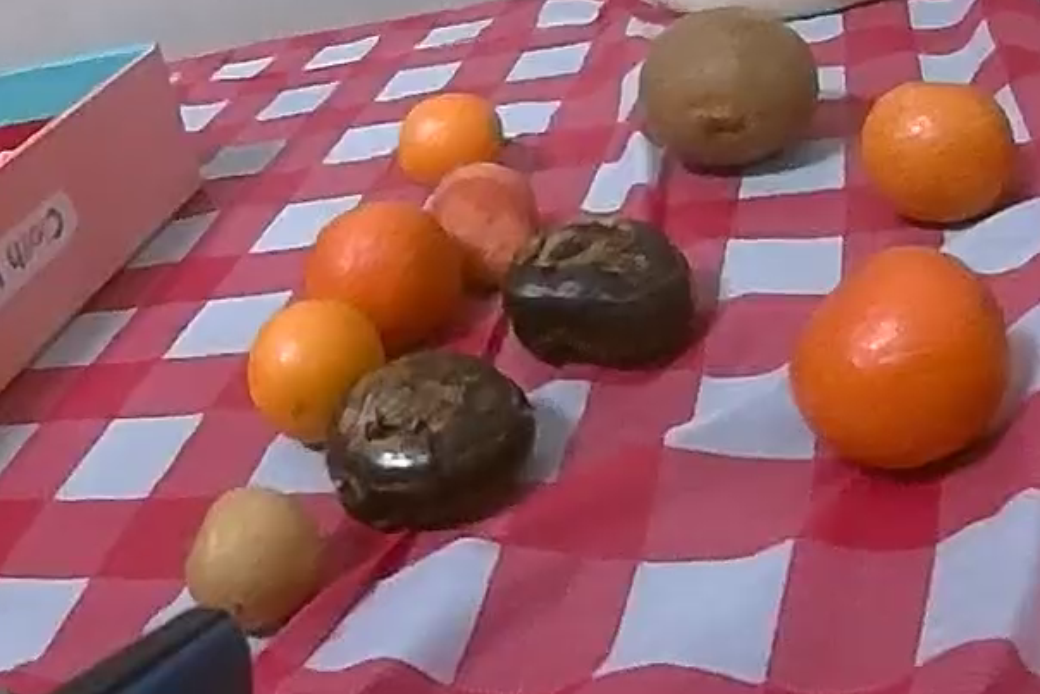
The kiwi at pixel [725, 95]: how wide?
49 millimeters.
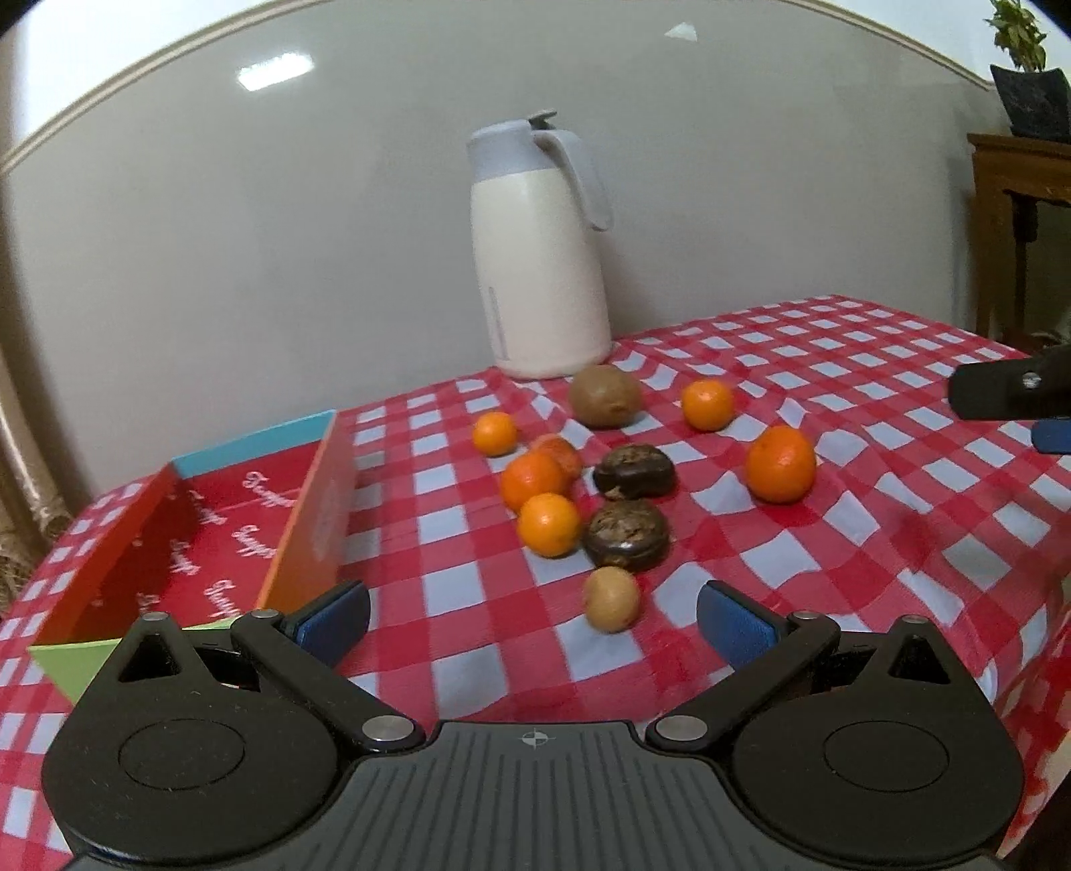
The small round tan fruit at pixel [611, 591]: how wide?
23 millimeters.
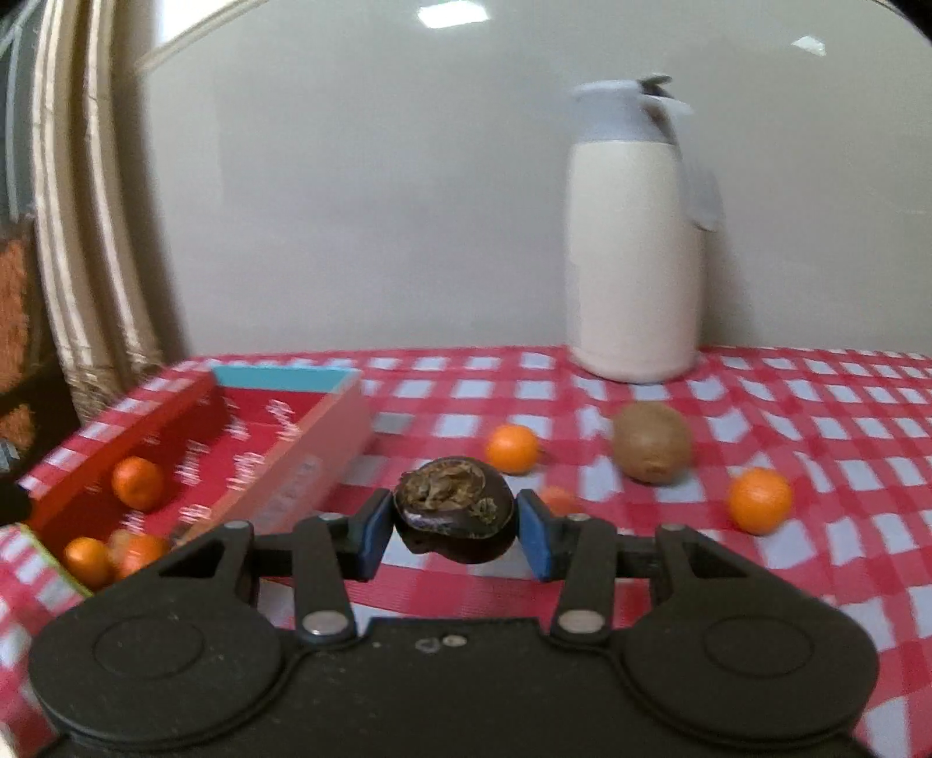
The dark wrinkled fruit at pixel [454, 506]: how wide?
35 millimeters.
